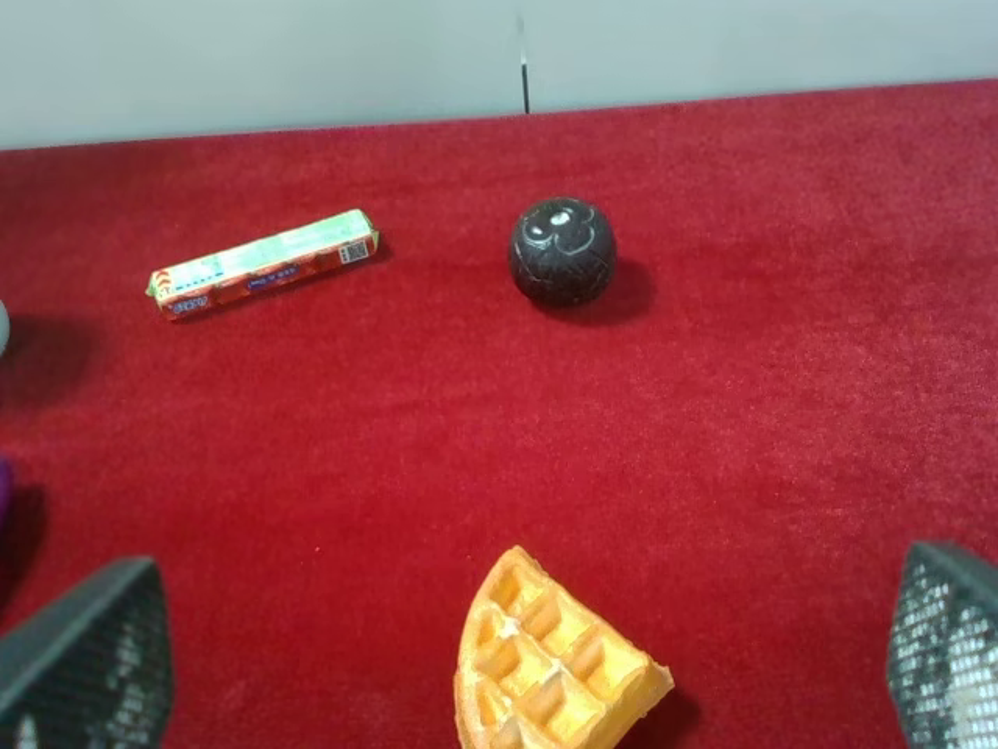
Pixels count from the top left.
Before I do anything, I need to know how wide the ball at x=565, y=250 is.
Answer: 5.8 cm
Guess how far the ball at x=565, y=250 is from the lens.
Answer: 49.5 cm
